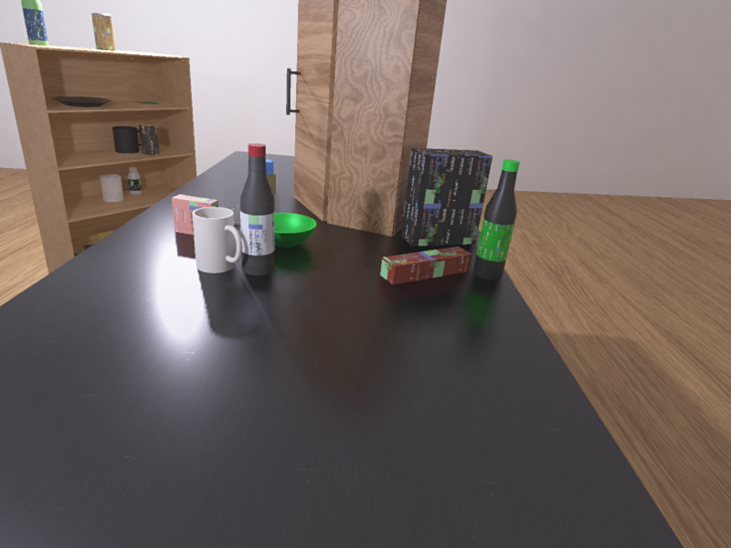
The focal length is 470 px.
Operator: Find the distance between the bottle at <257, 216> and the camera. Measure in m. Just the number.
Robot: 0.815
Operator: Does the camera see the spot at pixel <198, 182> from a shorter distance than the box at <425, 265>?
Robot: No
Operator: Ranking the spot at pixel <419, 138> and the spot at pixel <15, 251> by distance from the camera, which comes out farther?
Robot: spot at pixel <15, 251>
